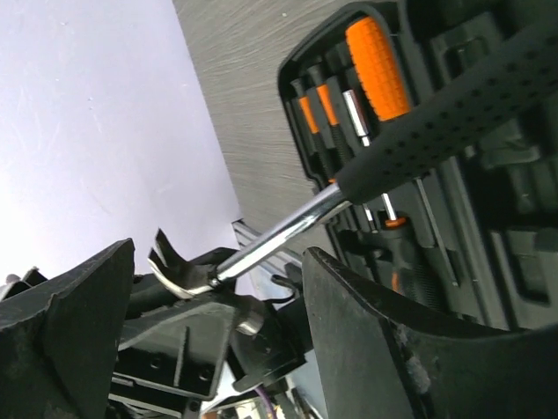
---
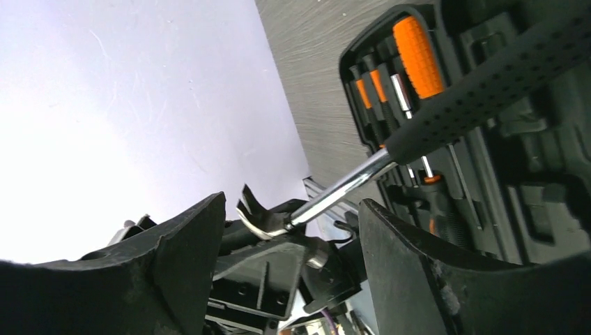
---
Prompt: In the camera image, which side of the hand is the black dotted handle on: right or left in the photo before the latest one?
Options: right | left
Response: right

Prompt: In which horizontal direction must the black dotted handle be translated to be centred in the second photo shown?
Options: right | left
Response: left

